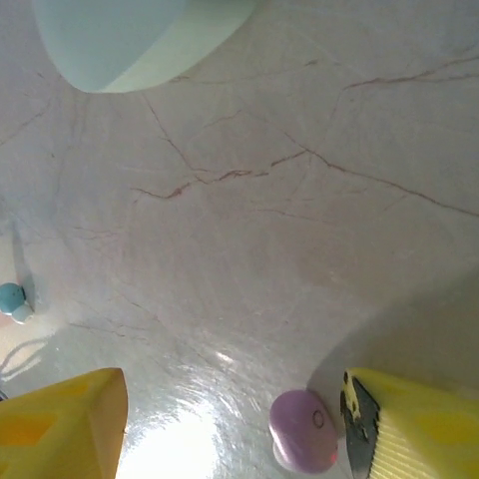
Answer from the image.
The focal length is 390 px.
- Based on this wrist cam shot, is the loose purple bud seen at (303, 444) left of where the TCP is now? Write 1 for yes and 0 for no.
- 0
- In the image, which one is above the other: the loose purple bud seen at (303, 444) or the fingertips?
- the fingertips
